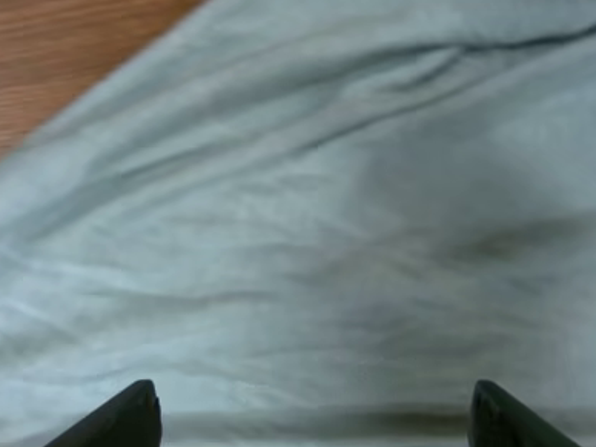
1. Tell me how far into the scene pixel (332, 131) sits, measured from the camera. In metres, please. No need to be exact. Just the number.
0.23
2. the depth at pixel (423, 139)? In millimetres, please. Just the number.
235
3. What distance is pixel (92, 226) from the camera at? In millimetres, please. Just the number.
204
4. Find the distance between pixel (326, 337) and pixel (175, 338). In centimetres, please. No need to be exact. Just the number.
7
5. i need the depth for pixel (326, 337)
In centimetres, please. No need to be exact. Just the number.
23
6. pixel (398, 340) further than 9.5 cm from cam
Yes
